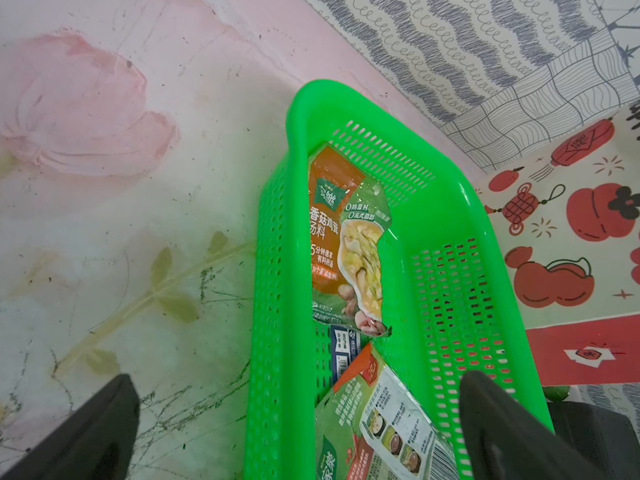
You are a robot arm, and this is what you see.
Would the green basket located at (452,316) have to move leftward in the picture to reach its centre? Format: JSON

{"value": "yes"}

From the camera's view, is it false that the packet located at (350,216) is to the right of the gripper? Format: JSON

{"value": "no"}

